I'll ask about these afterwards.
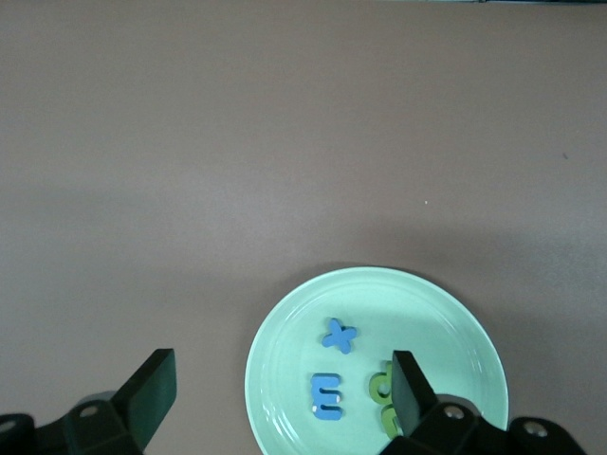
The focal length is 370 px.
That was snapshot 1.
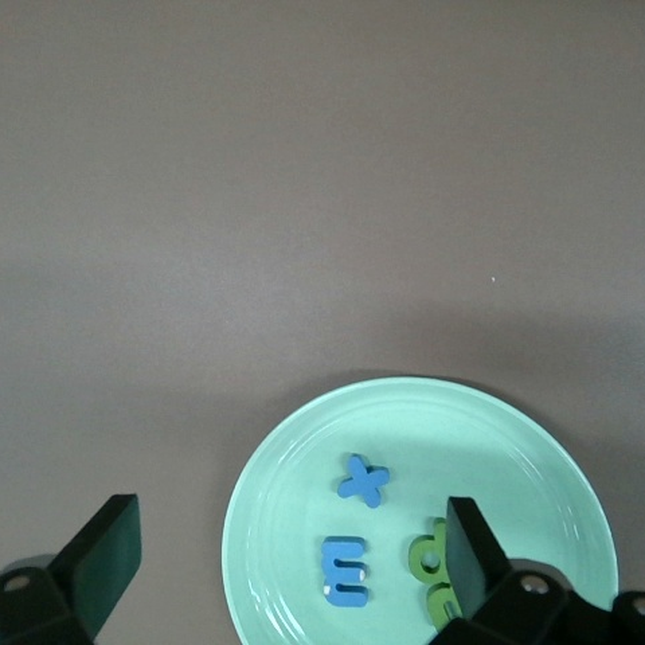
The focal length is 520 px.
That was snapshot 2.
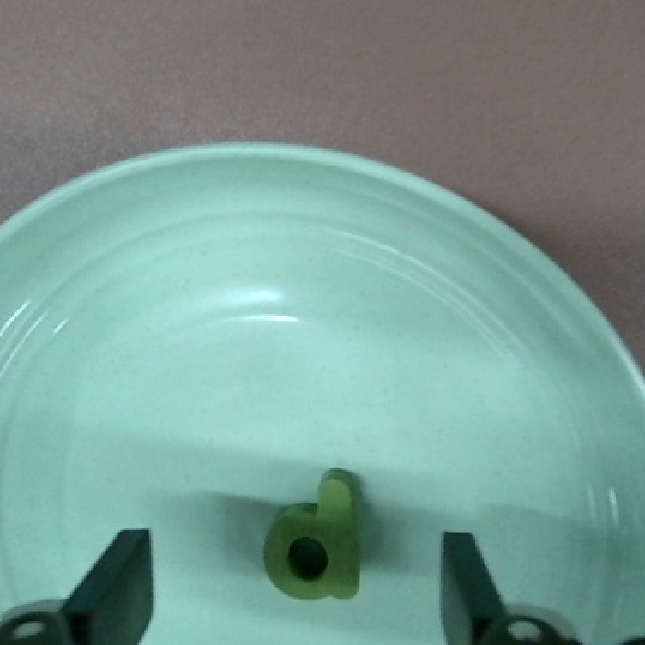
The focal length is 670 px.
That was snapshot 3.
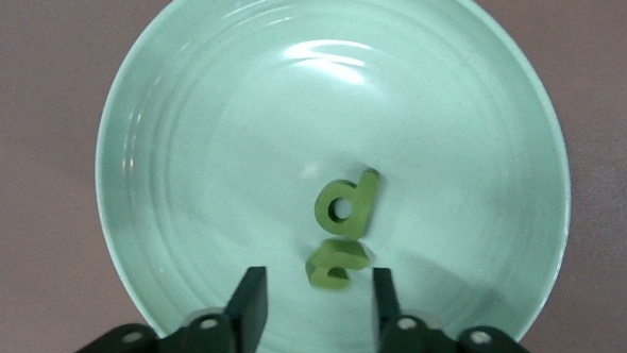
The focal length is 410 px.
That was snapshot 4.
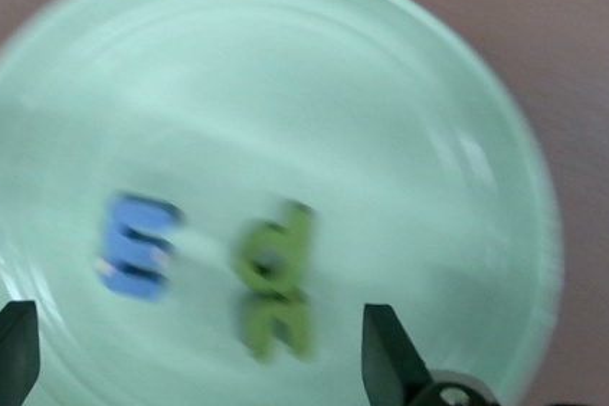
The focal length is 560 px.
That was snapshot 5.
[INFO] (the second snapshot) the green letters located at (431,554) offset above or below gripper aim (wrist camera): 7.3 centimetres down
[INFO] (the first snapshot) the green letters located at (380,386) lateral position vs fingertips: 7.1 centimetres right
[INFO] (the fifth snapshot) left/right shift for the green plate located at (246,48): 1.4 centimetres right
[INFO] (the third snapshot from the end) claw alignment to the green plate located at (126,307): 4.4 centimetres left, 6.7 centimetres up
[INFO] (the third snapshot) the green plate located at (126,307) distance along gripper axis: 1.3 centimetres
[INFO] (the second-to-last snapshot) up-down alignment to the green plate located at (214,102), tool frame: 8.1 centimetres up
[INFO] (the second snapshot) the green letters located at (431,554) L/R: right
